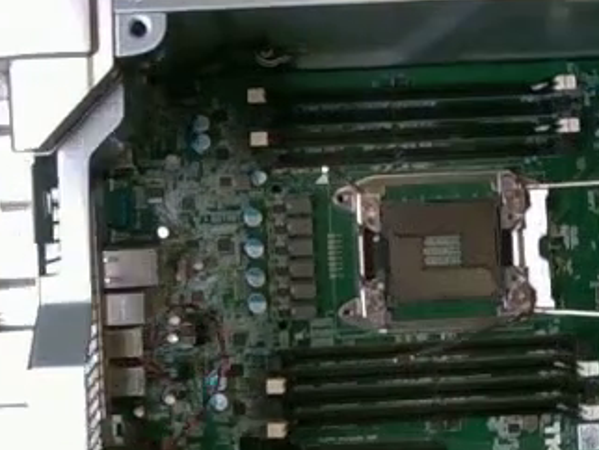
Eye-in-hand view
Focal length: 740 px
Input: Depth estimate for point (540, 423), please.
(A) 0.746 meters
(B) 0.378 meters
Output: B
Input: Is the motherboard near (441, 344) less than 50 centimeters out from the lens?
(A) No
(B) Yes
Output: B
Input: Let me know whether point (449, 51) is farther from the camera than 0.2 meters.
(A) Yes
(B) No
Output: A
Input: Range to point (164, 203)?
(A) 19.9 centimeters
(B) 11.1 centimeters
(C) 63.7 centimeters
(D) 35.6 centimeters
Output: D
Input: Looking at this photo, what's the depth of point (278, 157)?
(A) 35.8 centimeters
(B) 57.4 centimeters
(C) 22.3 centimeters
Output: A
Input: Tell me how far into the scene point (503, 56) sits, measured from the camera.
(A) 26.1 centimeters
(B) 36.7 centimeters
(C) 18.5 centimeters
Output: B
